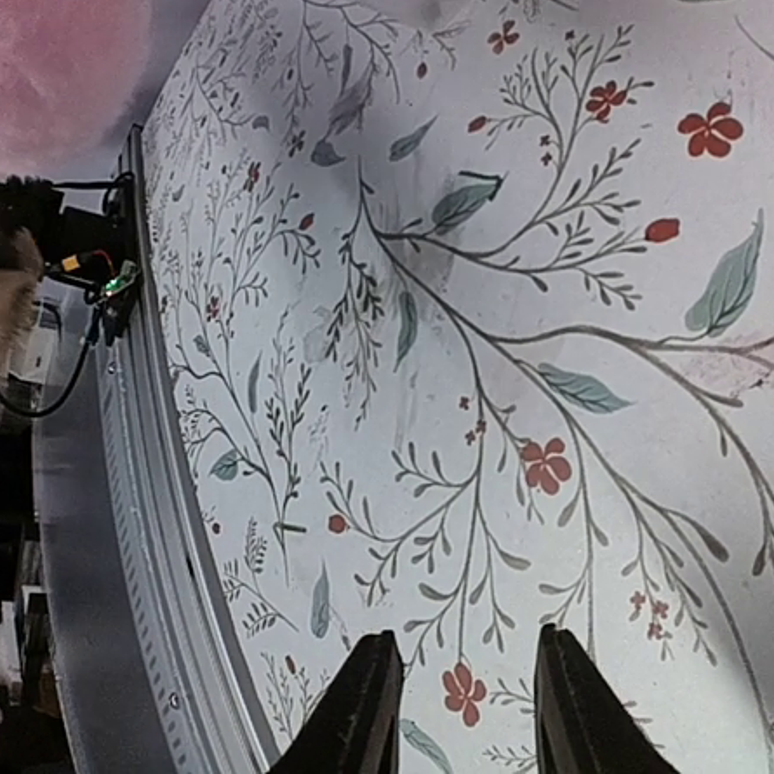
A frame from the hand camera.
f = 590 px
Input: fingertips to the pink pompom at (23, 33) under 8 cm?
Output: No
